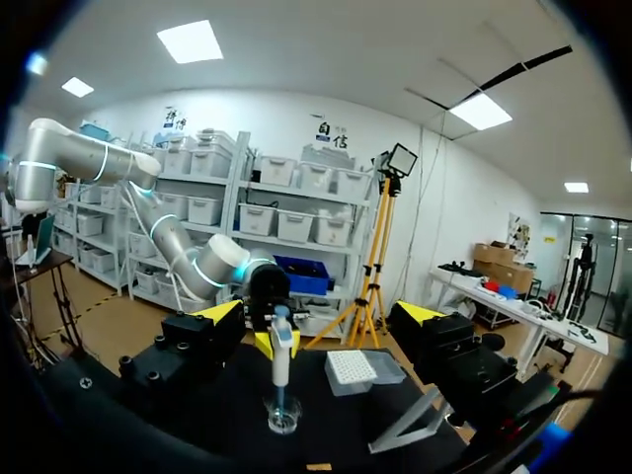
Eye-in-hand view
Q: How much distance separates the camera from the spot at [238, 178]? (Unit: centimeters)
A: 157.7 centimeters
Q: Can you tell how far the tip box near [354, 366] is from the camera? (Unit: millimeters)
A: 455 millimeters
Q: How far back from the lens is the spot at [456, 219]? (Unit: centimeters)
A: 254.8 centimeters
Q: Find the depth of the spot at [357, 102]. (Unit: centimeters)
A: 215.3 centimeters
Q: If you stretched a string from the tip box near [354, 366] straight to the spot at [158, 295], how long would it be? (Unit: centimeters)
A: 212.3 centimeters
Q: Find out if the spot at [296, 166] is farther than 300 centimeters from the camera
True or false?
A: False
